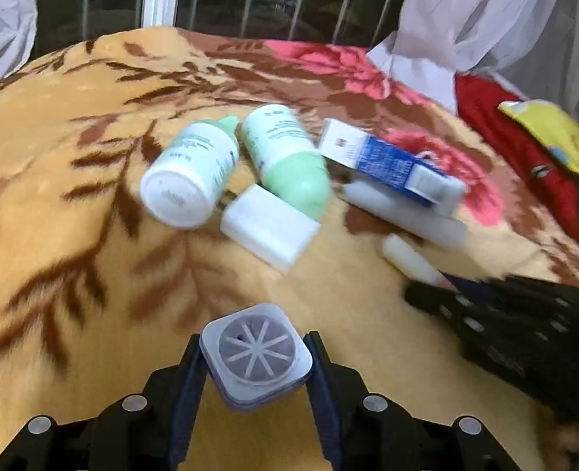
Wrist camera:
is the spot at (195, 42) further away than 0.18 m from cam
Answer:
Yes.
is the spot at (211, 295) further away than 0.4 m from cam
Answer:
No.
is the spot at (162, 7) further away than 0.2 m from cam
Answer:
Yes.
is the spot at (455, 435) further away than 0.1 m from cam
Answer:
No.
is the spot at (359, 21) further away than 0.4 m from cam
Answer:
Yes.
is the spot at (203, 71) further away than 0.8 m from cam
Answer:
No.
